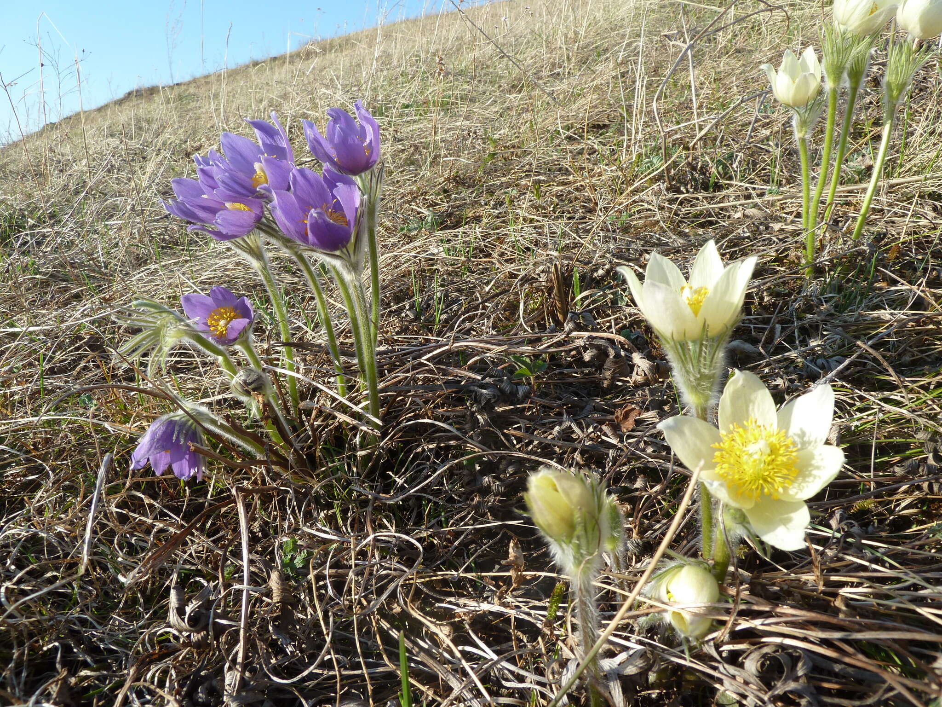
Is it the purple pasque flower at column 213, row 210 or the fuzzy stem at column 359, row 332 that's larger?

the fuzzy stem

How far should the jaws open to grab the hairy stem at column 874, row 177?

0.6 centimetres

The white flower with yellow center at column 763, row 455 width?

5.7 centimetres

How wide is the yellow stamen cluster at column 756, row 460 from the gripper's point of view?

2.6 centimetres

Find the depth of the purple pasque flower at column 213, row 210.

34.1 centimetres

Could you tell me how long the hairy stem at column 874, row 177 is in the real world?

8.2 centimetres

